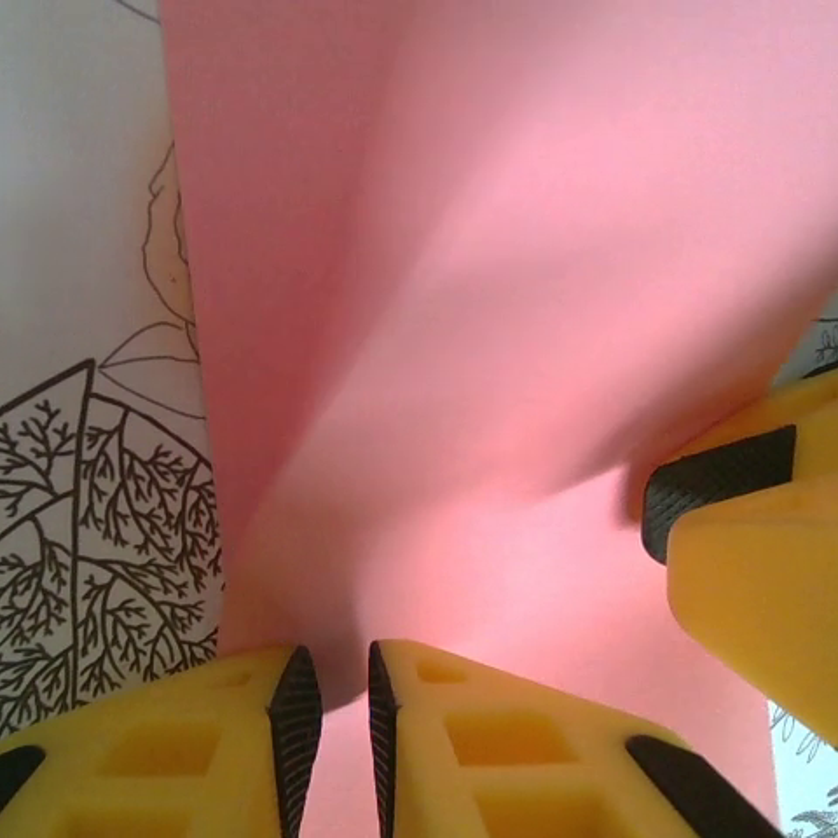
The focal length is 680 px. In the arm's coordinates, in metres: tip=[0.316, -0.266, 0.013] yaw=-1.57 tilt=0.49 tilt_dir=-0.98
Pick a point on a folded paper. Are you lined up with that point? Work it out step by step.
Folded paper: pixel (489, 315)
Where the gripper would land: (332, 667)
Offset right in the image ≈ 0.024 m
Offset up in the image ≈ 0.048 m
Image right, in the arm's axes = (cos(yaw), sin(yaw)) = (cos(-1.57), sin(-1.57)) = (0.001, -1.000)
Image up, in the arm's axes = (-sin(yaw), cos(yaw)) = (1.000, 0.001)
Move = offset right × image right + offset up × image up = 0.024 × (0.001, -1.000) + 0.048 × (1.000, 0.001) = (0.048, -0.024) m
Goal = tip + move = (0.316, -0.266) + (0.048, -0.024) = (0.364, -0.290) m
Distance to move = √(0.048² + (-0.024)²) = 0.054 m
Lined up (within 0.02 m)? 0.054 ≥ 0.02, so no
